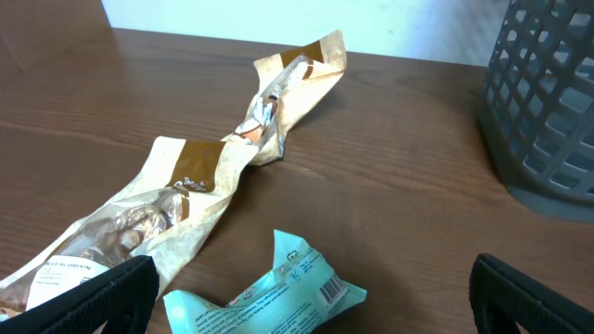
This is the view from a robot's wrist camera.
How far forward must the end effector still travel before its fingertips draw level with the teal pack at (x=300, y=295)? [cm] Round it. Use a full sentence.

Only counting the approach direction, the teal pack at (x=300, y=295) is forward of the fingertip plane by 6 centimeters.

how about the teal pack at (x=300, y=295), up or down from the tool axis in the gripper cam? Use a full sentence.

In the camera picture, the vertical way to aim at the teal pack at (x=300, y=295) is down.

